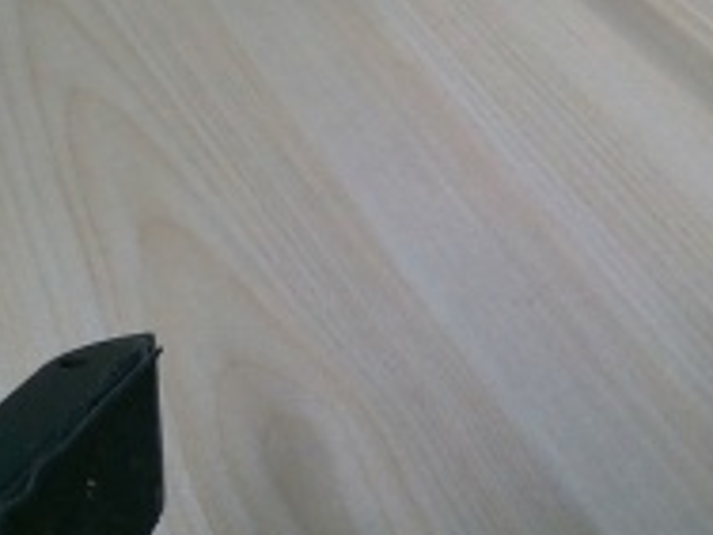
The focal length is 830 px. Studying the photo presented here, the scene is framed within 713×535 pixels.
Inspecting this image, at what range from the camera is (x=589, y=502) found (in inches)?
5.10

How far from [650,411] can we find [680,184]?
52mm

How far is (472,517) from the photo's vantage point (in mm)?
130

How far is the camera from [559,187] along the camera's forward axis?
0.17 meters

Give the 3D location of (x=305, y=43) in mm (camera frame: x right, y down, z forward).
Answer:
(-11, -51, 193)

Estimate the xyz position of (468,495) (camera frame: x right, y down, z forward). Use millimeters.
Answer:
(18, 37, 132)

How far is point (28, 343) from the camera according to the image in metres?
0.15

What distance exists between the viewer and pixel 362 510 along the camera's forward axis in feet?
0.43

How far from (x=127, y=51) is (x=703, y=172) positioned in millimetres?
130

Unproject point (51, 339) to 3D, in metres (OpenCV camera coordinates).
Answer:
(-0.056, 0.013, 0.153)

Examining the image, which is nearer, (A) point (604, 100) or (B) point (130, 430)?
(B) point (130, 430)

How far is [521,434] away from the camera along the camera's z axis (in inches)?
5.39

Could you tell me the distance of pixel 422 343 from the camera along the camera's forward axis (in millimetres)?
148

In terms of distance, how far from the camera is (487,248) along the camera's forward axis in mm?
159

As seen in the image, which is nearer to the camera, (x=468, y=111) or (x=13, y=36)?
(x=468, y=111)

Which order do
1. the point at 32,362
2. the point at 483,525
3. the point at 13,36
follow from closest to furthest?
the point at 483,525 < the point at 32,362 < the point at 13,36

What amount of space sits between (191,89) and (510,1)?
77 mm

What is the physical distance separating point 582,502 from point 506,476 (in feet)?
0.04

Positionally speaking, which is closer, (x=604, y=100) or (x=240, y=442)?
(x=240, y=442)

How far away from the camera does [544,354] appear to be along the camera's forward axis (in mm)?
145

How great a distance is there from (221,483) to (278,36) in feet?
0.35

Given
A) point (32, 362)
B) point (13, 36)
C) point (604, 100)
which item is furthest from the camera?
point (13, 36)
